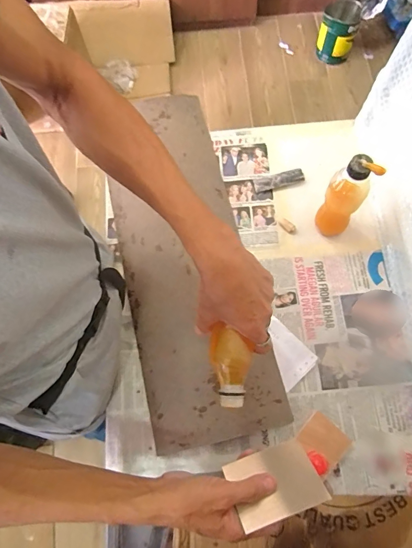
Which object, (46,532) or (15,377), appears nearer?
(15,377)

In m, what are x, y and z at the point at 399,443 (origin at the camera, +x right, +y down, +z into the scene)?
(0.282, 0.247, 0.505)

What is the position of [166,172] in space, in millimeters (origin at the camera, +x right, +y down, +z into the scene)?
(-39, -101, 371)

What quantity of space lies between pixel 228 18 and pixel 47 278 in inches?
80.25

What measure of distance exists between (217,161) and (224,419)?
447mm

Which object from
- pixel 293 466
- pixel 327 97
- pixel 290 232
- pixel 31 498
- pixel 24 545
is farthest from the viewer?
pixel 327 97

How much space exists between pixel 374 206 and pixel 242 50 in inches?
65.37

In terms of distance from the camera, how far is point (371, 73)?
1830 millimetres

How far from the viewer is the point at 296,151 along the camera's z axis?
68.0 centimetres

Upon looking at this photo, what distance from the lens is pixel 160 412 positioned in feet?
1.751

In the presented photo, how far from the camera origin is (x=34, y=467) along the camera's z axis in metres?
0.373

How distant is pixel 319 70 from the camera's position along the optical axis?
189.1 centimetres

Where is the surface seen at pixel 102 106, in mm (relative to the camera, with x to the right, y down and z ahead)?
(-100, -163, 368)

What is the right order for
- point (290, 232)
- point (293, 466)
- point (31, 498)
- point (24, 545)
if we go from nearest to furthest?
point (31, 498)
point (293, 466)
point (290, 232)
point (24, 545)

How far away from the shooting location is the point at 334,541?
1.518ft

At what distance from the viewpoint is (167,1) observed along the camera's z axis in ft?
5.812

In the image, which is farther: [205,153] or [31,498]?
[205,153]

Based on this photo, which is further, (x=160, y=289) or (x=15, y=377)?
(x=160, y=289)

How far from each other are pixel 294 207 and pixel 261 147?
0.444 feet

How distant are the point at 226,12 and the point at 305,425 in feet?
6.621

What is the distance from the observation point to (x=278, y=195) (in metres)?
0.652

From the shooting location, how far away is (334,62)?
1.890 metres

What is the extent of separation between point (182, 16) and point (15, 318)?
6.735 feet
